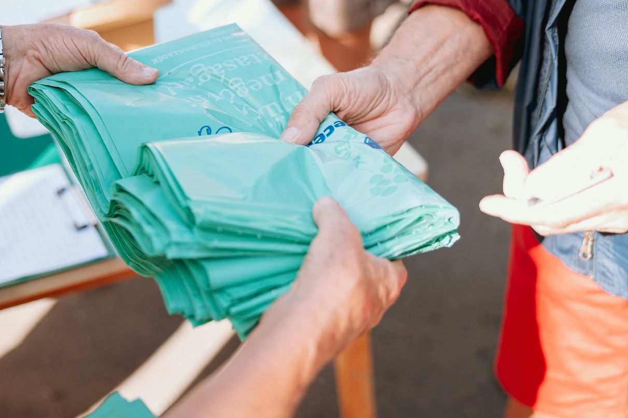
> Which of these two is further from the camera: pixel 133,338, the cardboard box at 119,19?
Pixel 133,338 is further.
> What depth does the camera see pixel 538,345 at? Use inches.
That's 33.7 in.
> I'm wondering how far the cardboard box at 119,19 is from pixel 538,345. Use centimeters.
approx 53.3 cm
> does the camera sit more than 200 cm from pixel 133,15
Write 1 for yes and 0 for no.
0
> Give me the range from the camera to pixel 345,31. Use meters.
I'd estimate 1.379 m.
